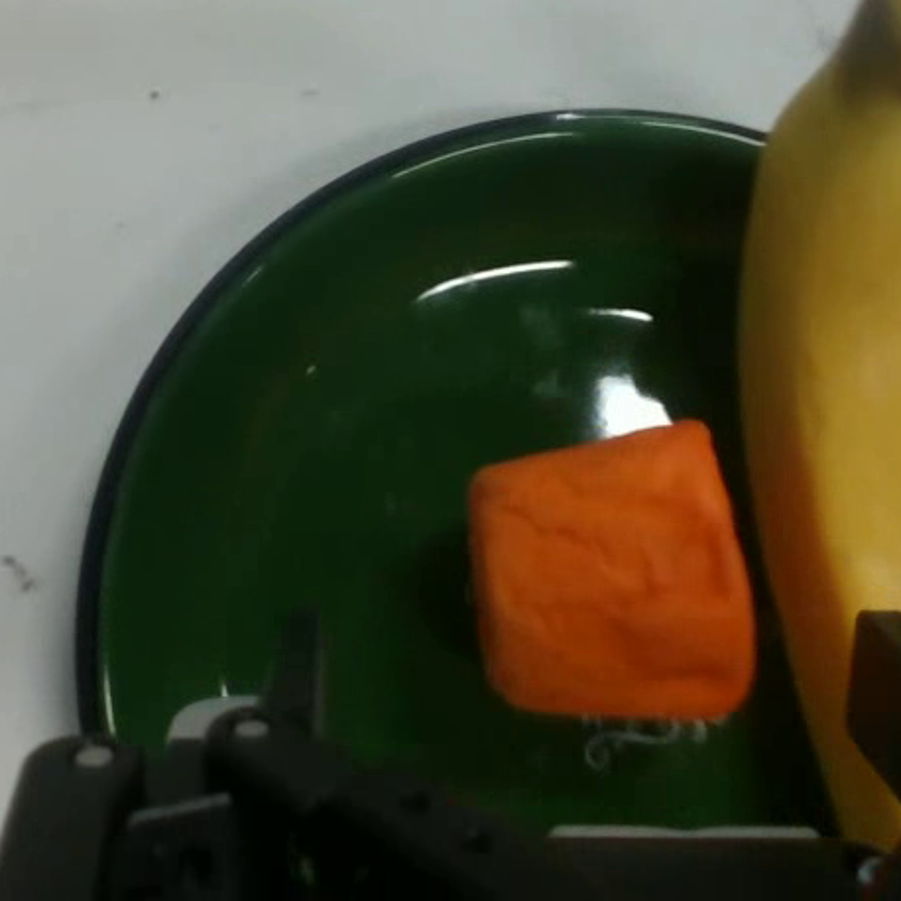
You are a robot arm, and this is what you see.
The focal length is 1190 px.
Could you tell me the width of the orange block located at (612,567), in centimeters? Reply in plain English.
A gripper closing on the orange block located at (612,567) needs an opening of about 4.9 cm.

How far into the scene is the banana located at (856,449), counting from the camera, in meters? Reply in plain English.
In this image, the depth of the banana located at (856,449) is roughly 0.237 m.

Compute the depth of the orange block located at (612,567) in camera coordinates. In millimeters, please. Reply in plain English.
Seen from the camera, the orange block located at (612,567) lies at a depth of 216 mm.

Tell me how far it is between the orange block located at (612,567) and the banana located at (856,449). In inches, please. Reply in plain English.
Measured point to point, the orange block located at (612,567) and the banana located at (856,449) are 2.4 in apart.

